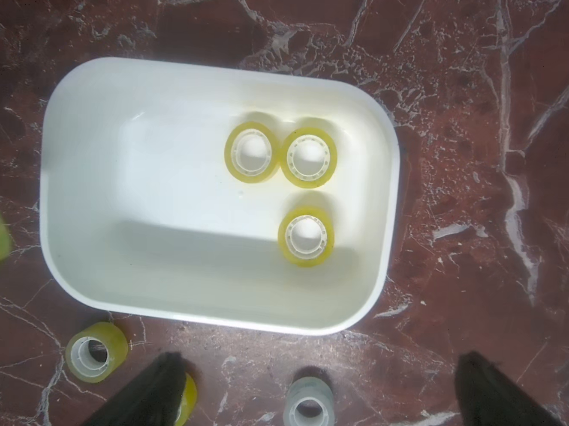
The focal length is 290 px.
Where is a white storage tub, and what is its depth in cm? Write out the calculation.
Location: (46, 198)
Edge pixels: (40, 177), (395, 216)
Span in pixels = √((395 − 40)² + (216 − 177)²) = 357 px
Real span ≈ 24.7 cm
Distance = focal length × real span / span in pixels = 290 × 24.7 / 357 = 20.1 cm
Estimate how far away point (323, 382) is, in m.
0.28
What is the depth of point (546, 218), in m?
0.26
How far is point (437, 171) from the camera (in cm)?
25.9
